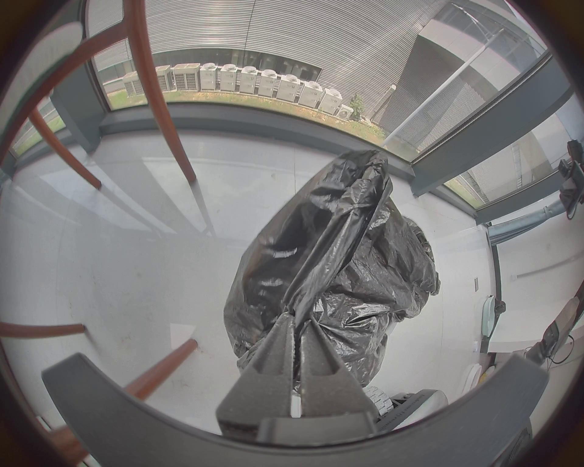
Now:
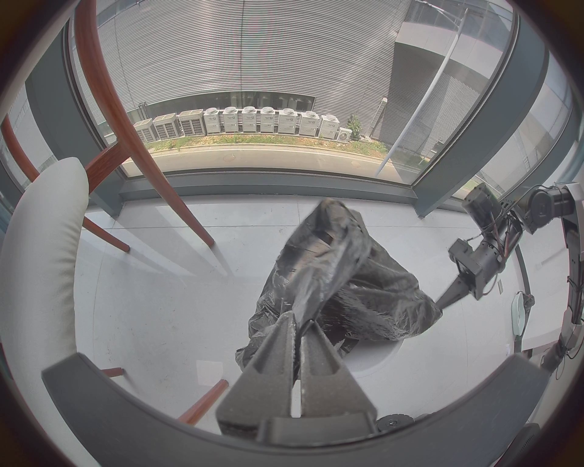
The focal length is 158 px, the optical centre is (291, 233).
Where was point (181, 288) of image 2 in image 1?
[152, 231]
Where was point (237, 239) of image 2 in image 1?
[222, 180]
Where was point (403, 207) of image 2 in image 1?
[400, 182]
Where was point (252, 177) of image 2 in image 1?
[248, 118]
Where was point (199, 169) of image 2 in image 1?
[190, 105]
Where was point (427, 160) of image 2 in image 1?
[431, 141]
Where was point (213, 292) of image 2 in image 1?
[188, 237]
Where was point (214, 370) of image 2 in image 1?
[183, 330]
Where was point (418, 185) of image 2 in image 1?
[417, 164]
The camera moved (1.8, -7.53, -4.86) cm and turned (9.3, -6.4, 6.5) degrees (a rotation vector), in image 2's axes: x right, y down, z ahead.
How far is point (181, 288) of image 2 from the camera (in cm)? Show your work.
In image 1: (152, 231)
Lens distortion: too large to triangulate
Depth ≈ 38.5 cm
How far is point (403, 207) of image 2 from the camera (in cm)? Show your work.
In image 1: (400, 182)
Lens distortion: too large to triangulate
Depth ≈ 67.3 cm
